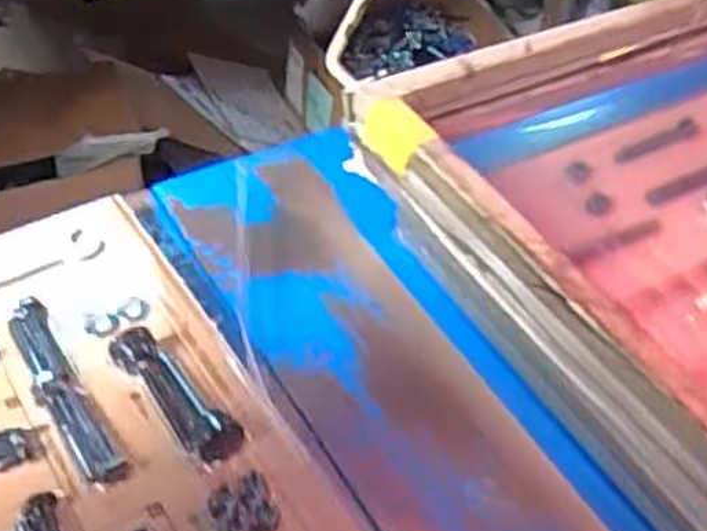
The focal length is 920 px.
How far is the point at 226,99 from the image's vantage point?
7.541 ft

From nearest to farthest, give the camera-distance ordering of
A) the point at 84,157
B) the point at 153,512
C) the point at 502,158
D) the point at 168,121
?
the point at 153,512
the point at 502,158
the point at 84,157
the point at 168,121

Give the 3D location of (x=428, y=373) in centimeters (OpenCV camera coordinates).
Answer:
(4.9, 7.1, 60.9)

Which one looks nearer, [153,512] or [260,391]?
[153,512]

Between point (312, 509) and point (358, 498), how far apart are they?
3.6 cm

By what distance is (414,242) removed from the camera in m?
0.663

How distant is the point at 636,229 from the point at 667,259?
3.6cm

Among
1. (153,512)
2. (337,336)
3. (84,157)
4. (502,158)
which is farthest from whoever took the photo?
(84,157)

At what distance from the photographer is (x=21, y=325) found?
1.835 ft

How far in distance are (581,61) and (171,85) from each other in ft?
4.957

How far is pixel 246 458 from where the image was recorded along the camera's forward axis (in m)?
0.504

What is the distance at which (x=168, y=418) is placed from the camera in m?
0.517

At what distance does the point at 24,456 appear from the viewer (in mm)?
498

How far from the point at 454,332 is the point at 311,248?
12.7 cm

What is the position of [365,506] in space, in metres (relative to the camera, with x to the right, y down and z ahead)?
(0.006, 0.135, 0.522)

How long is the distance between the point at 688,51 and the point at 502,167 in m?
0.216

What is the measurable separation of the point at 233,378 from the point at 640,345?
230 mm

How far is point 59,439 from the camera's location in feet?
1.659

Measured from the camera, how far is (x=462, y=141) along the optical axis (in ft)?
2.222

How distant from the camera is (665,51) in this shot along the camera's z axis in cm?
76.5

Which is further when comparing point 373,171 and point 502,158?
point 502,158

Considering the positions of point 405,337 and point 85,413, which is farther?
point 405,337

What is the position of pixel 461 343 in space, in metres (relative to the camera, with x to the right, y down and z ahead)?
(0.074, 0.053, 0.631)
